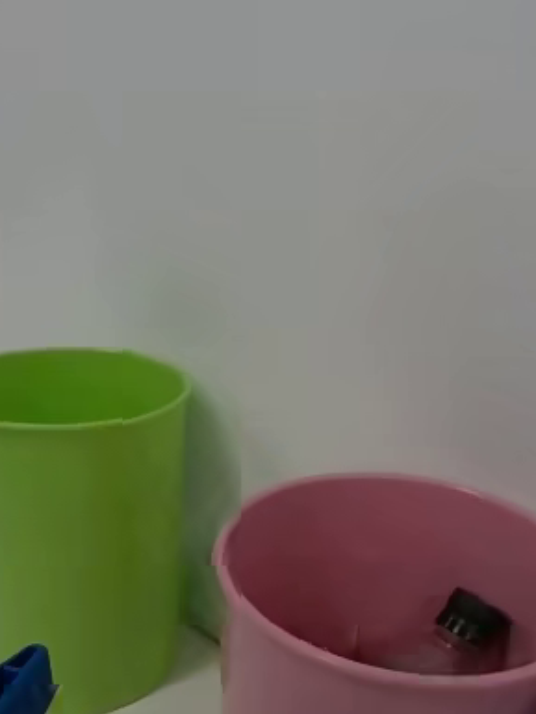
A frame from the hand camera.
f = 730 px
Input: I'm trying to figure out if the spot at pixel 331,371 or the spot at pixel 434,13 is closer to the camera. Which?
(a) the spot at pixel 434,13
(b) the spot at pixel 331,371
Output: (a)
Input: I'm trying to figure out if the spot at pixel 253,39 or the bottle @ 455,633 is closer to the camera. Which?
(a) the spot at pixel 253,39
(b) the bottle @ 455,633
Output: (b)
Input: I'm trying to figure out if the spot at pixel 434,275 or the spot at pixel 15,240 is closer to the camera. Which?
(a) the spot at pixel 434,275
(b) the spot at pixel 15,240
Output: (a)
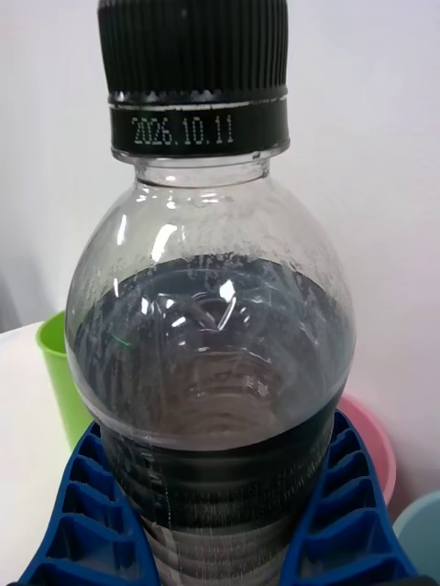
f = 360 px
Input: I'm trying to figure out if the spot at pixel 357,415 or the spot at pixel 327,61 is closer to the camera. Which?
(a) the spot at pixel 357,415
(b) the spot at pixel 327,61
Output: (b)
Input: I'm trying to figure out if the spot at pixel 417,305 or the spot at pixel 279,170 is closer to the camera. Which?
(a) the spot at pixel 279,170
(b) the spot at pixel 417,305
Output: (b)
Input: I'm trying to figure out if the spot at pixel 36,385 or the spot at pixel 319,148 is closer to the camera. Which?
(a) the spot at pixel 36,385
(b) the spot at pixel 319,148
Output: (b)
